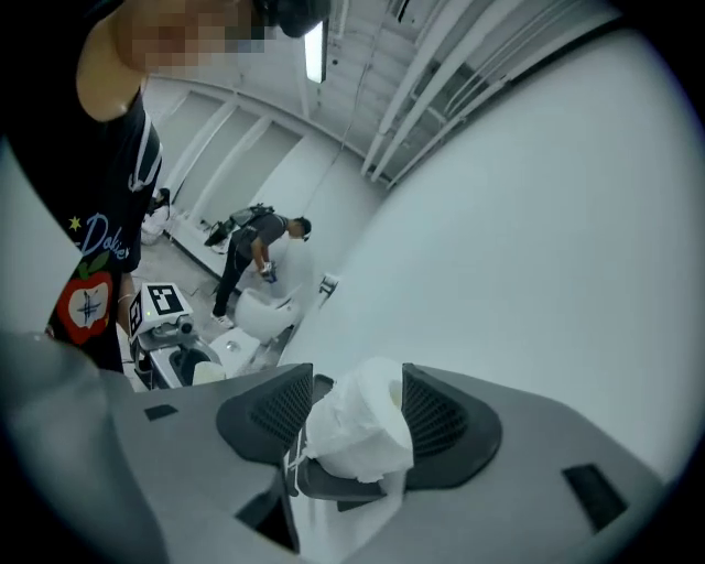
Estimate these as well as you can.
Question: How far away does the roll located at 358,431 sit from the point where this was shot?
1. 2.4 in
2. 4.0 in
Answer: 2. 4.0 in

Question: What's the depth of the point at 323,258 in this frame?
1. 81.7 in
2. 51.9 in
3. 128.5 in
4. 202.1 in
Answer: 1. 81.7 in

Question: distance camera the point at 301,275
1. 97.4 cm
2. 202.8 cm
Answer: 2. 202.8 cm

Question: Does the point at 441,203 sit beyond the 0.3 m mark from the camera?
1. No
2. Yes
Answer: 2. Yes

